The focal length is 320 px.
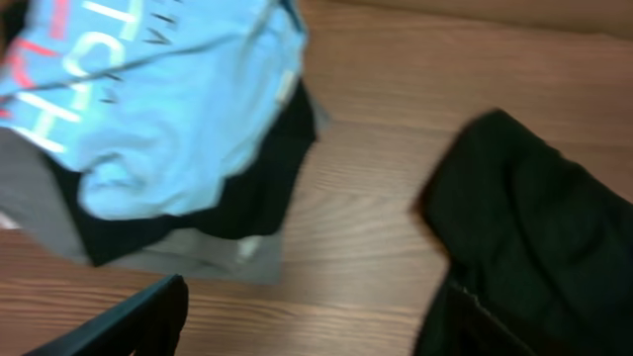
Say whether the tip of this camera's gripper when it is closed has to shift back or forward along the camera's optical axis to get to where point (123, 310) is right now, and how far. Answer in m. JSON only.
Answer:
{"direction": "back", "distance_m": 0.026}

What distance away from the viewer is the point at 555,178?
38.0 cm

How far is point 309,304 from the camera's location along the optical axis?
1.125 ft

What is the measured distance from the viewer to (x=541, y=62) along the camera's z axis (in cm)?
42.6

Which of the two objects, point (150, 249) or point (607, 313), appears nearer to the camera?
point (150, 249)

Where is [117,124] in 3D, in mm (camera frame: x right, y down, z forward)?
(-138, -37, 218)

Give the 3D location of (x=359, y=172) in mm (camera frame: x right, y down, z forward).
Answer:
(48, -7, 377)

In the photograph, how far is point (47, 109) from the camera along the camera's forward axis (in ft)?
0.727

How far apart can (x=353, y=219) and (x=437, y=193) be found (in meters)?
0.102

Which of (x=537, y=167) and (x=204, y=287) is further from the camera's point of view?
(x=537, y=167)

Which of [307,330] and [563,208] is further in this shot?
[563,208]

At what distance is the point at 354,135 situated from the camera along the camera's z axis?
38.6 cm

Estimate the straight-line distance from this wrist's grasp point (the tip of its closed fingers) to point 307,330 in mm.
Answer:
273

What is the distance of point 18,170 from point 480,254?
1.475 feet

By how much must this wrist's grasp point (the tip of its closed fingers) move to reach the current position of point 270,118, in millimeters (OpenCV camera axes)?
(-37, -82, 161)

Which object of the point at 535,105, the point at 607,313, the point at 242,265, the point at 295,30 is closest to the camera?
the point at 295,30

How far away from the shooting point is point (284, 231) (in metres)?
0.356

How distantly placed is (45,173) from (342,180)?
0.912 feet

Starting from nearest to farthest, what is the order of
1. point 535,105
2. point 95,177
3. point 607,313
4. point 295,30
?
point 95,177, point 295,30, point 607,313, point 535,105

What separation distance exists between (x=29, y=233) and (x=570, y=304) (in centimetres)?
53.8

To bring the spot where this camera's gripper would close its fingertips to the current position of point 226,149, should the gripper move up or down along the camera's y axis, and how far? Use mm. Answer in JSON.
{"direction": "up", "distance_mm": 55}

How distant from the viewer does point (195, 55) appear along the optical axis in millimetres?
239

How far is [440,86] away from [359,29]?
0.128 metres

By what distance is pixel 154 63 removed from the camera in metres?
0.233

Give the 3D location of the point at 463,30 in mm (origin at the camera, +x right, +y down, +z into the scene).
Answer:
(195, -199, 427)

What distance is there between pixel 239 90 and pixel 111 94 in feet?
0.291

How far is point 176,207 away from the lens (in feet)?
0.741
